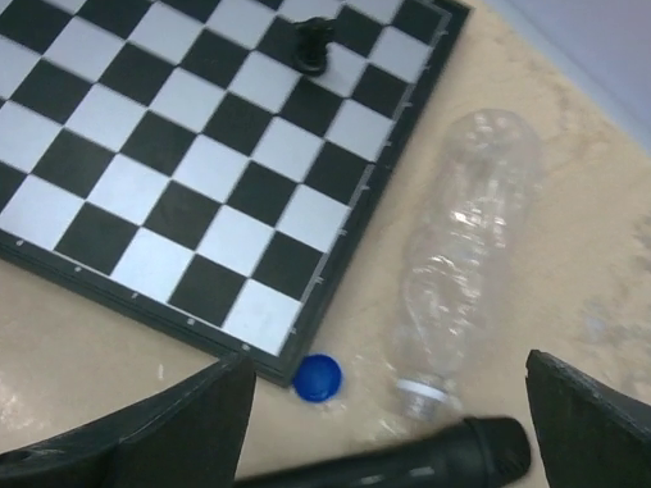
[request] Which side edge of the image, left or right, would the black microphone reach first if pushed sideways along the shortest route out?
[reply] right
[request] Were the black microphone swapped with the small blue cap located at (318, 379), would the black microphone move toward the left side of the frame?
[reply] yes
[request] To bring the small blue cap located at (318, 379) into the middle of the view after focusing on the bottle located at (460, 245), should I tell the operator to pan left or right?
[reply] left
[request] If the bottle located at (460, 245) gets towed away from the middle of the image, which side goes first, left or right?
[reply] right
